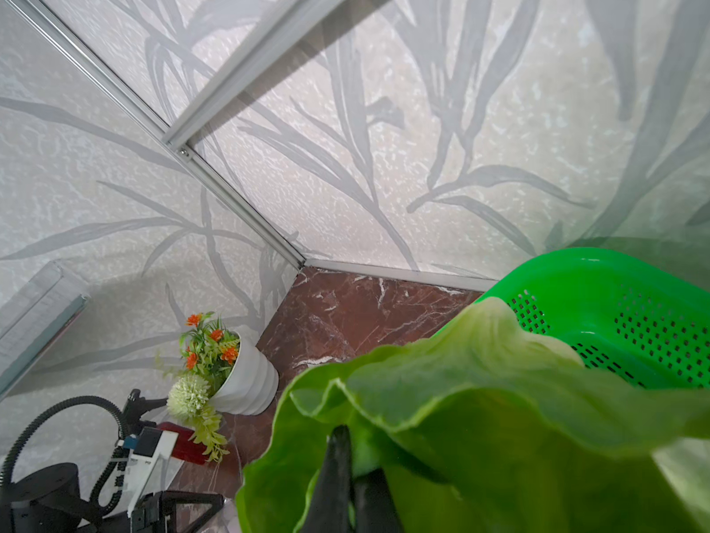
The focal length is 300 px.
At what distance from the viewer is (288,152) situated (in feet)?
1.57

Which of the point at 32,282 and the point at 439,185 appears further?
the point at 32,282

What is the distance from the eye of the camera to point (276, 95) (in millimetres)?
392

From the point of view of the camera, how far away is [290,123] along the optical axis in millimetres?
423

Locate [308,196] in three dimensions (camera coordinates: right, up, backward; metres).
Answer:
(-0.089, 0.122, -0.560)

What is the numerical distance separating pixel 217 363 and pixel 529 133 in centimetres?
52.7

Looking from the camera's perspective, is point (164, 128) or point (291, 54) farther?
point (164, 128)

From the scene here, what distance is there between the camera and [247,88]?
0.41 m

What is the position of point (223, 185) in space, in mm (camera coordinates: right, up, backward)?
(-306, 174, -687)

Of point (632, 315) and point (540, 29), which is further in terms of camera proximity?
point (632, 315)

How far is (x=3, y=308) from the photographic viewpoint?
488mm

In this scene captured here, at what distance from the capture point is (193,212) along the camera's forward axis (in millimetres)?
673

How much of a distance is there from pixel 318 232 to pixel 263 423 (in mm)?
370

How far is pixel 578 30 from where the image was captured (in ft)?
0.67

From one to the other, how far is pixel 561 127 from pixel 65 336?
0.81 m

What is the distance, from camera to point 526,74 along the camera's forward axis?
0.24 meters

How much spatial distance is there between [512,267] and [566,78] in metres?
0.24
